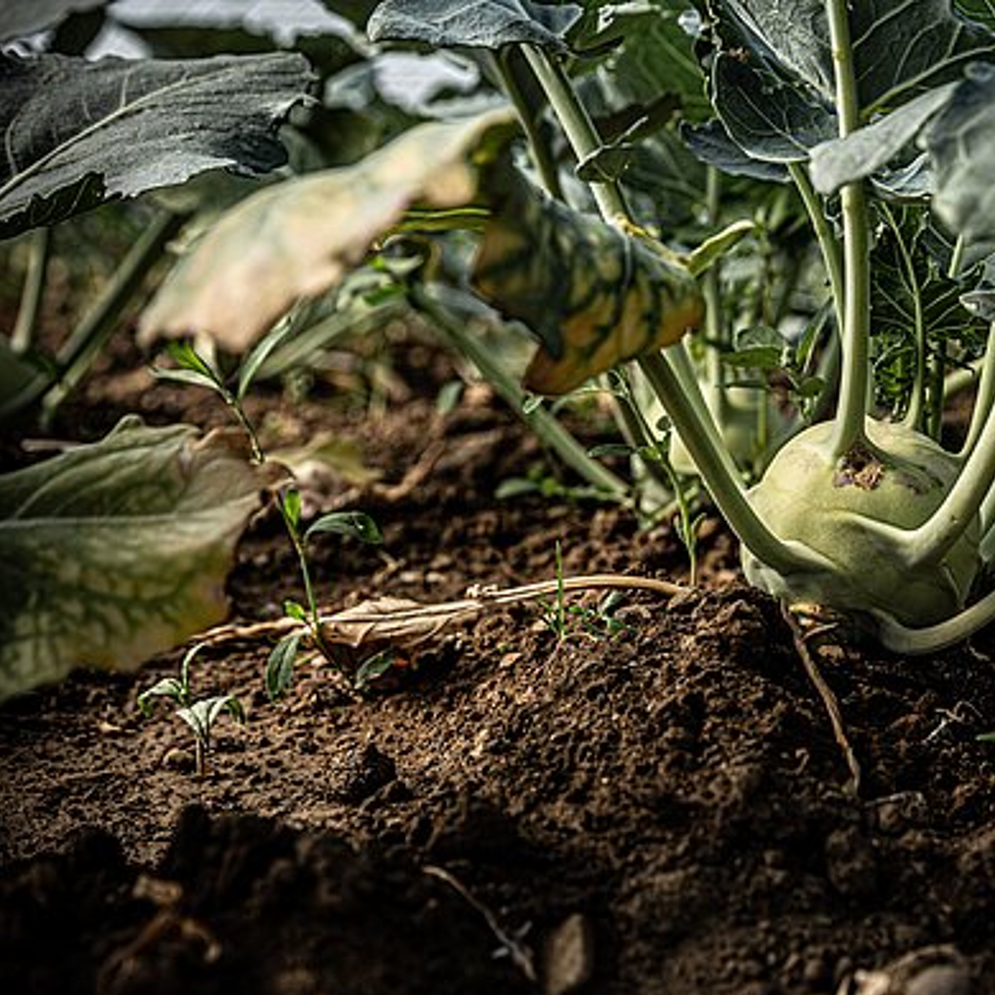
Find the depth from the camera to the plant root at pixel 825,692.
26.9 inches from the camera.
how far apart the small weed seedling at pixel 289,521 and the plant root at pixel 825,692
Estimated: 7.5 inches.
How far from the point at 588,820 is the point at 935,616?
About 6.5 inches apart.
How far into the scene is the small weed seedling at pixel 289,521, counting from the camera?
Around 28.6 inches.
